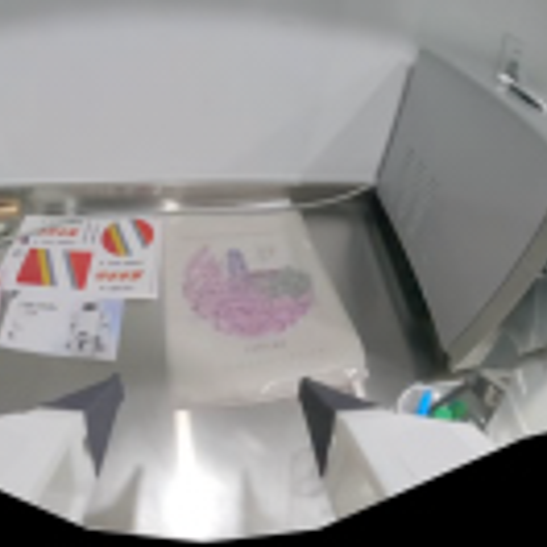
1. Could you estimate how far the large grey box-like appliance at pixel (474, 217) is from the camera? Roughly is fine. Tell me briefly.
About 0.37 m.
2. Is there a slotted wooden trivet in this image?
no
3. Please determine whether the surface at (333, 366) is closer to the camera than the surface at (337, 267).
yes
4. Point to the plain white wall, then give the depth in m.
(155, 22), 0.34 m
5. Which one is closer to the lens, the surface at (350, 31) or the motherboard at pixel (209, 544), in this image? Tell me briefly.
I don't see the motherboard anywhere in the frame.
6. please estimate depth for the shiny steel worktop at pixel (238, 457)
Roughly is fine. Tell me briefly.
0.32 m.
